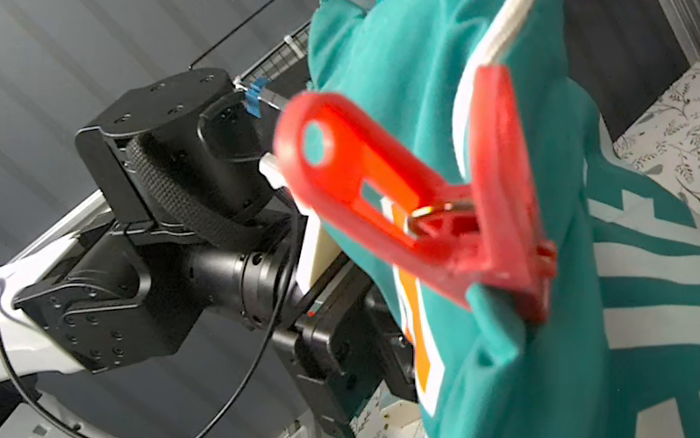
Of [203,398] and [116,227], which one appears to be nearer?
[116,227]

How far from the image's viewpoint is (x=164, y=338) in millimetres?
344

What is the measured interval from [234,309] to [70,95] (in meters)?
0.499

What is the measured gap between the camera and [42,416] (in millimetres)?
522

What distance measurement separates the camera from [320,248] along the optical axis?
0.276 metres

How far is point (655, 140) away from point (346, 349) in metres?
0.641

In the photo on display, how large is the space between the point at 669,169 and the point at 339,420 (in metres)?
0.577

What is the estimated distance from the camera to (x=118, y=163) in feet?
0.991

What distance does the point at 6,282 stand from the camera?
15.45 inches

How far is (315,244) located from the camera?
0.278 metres

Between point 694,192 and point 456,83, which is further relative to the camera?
point 694,192

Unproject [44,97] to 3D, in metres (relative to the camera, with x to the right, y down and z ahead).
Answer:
(-0.307, -0.125, 0.729)

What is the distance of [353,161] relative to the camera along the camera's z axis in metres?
0.078

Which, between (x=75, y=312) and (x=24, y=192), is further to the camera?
(x=24, y=192)

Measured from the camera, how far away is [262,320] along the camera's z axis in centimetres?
30.9

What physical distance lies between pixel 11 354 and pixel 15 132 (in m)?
0.399

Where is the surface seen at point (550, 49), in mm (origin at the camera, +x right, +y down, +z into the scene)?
(32, -25, 88)

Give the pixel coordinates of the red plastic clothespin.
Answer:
(505, 172)
